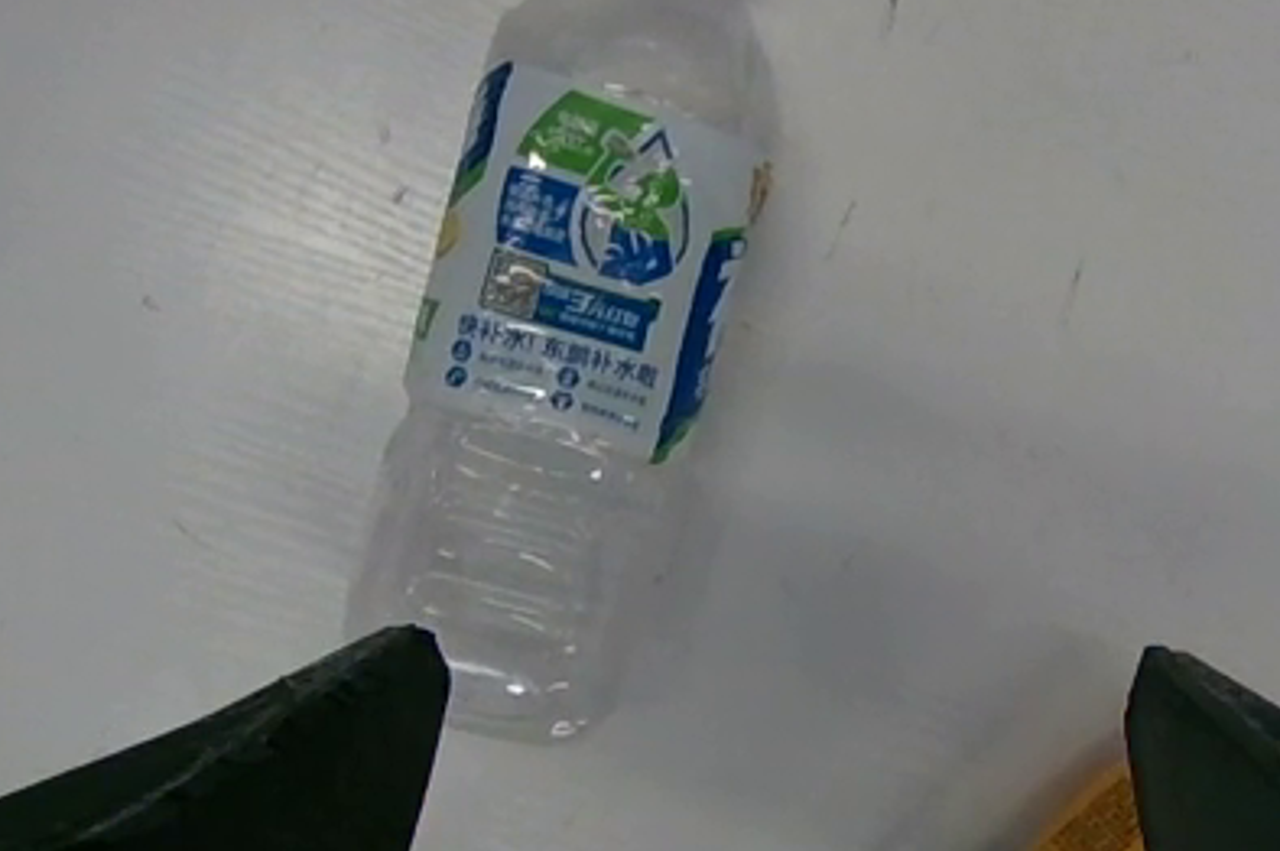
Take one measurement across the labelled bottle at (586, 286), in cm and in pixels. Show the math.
Actual size ≈ 6.1 cm
Edge pixels: (435, 247), (721, 321)
Size in the image = √((721 − 435)² + (321 − 247)²) = 295 px
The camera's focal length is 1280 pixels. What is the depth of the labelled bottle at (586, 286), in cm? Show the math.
Depth = focal length × actual size ÷ size in the image = 1280 × 6.1 ÷ 295 = 26.5 cm
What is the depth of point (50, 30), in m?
0.29
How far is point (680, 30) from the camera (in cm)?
26.2
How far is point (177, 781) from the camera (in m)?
0.10
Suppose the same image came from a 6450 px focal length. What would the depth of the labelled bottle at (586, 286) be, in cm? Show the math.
Depth = focal length × actual size ÷ size in the image = 6450 × 6.1 ÷ 295 = 133.4 cm
